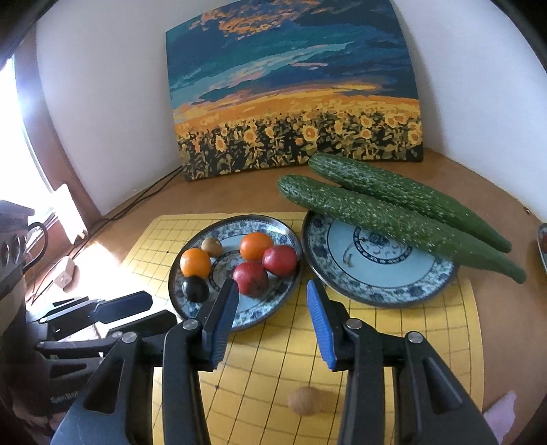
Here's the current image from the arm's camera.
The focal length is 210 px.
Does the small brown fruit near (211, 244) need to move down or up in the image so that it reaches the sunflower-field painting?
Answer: up
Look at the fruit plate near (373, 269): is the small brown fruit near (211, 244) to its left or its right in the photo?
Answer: left
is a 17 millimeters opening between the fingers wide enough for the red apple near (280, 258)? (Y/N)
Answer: N
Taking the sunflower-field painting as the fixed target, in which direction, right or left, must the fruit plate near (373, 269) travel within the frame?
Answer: left
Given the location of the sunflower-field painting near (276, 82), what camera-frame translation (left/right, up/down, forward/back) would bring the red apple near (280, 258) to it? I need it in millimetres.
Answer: 1 to the left; 286 up; 129 forward
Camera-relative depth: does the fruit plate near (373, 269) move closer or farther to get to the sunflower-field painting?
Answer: farther
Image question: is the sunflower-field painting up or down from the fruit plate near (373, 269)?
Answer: up
